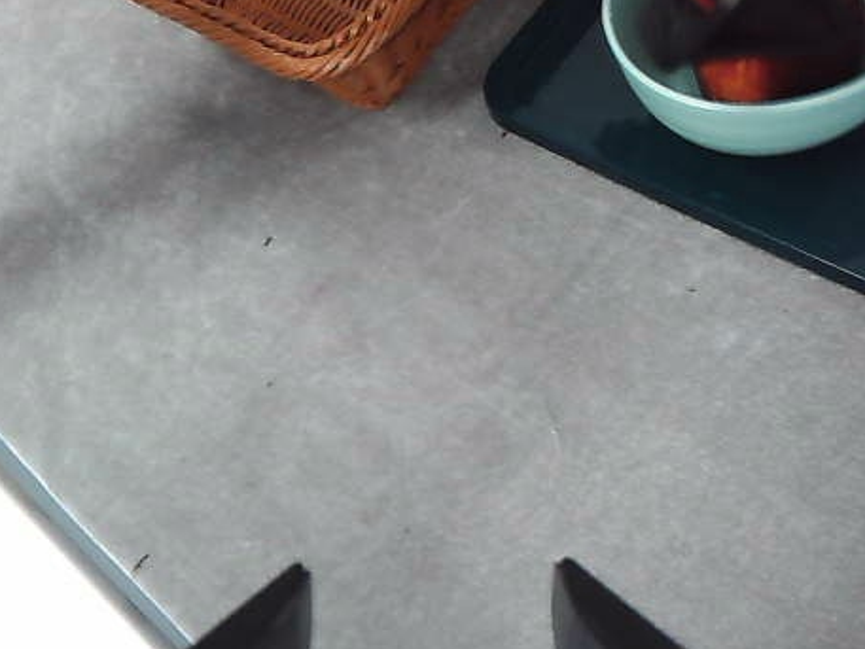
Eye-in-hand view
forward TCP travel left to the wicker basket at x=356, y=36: 28.3 cm
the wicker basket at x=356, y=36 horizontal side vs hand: left
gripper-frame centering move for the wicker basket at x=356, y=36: 3.0 cm to the left, then 7.9 cm up
